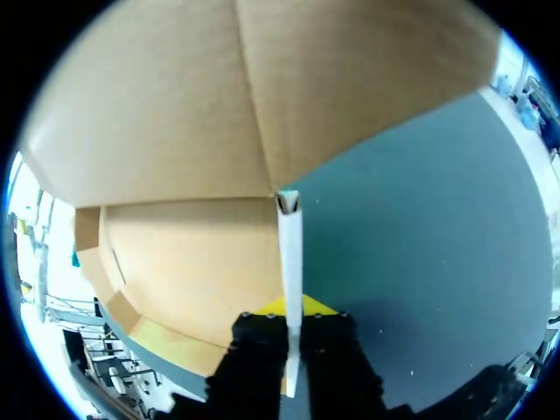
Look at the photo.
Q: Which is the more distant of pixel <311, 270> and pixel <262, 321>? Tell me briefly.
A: Measured from the camera, the farther of pixel <311, 270> and pixel <262, 321> is pixel <311, 270>.
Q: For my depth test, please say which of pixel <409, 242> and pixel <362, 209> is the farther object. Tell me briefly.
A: From the camera's viewpoint, the farther of pixel <409, 242> and pixel <362, 209> is pixel <362, 209>.
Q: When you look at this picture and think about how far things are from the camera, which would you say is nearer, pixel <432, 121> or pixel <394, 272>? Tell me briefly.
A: Weighing pixel <432, 121> against pixel <394, 272> for camera distance, the nearer is pixel <394, 272>.
